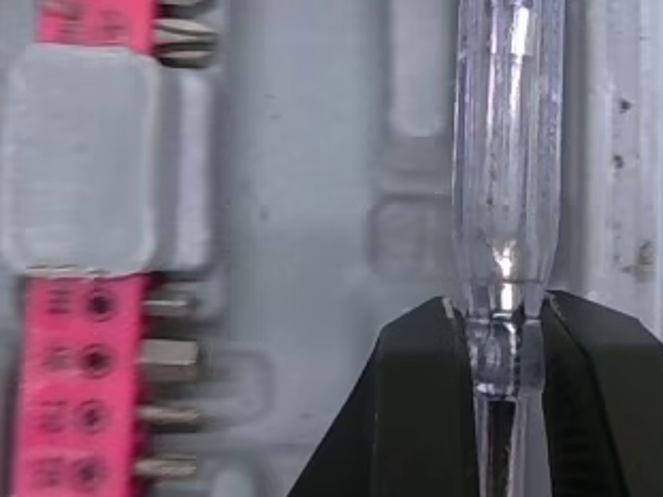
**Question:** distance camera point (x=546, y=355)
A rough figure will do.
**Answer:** Approximately 9 cm.

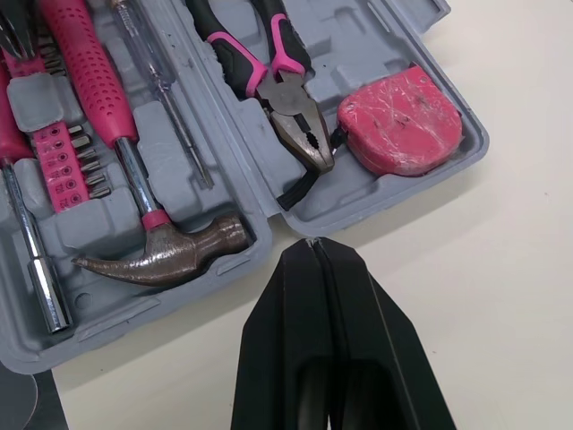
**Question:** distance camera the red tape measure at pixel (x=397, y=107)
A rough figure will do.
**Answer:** Approximately 18 cm.

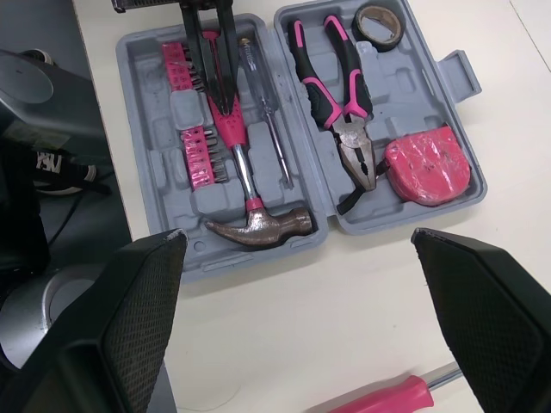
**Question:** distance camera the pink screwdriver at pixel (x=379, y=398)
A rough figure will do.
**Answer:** Approximately 22 cm.

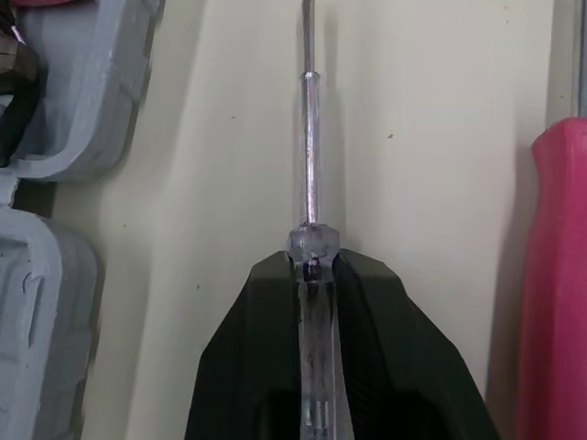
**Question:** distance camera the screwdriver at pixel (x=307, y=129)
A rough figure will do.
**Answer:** Approximately 11 cm.

